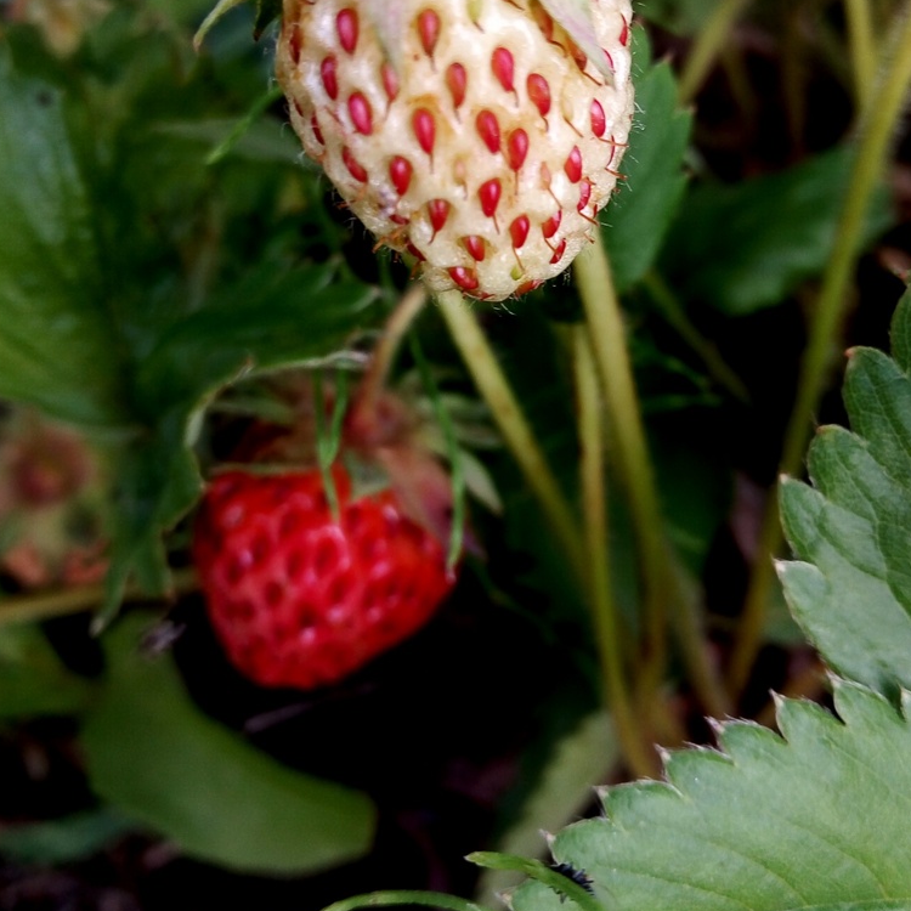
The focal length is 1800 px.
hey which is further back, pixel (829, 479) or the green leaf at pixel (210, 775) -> The green leaf at pixel (210, 775).
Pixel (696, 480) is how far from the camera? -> Roughly 167mm.
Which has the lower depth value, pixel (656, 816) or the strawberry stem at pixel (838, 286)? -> Pixel (656, 816).
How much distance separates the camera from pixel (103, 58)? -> Roughly 176mm.
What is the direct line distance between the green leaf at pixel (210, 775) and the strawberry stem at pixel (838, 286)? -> Roughly 71mm.
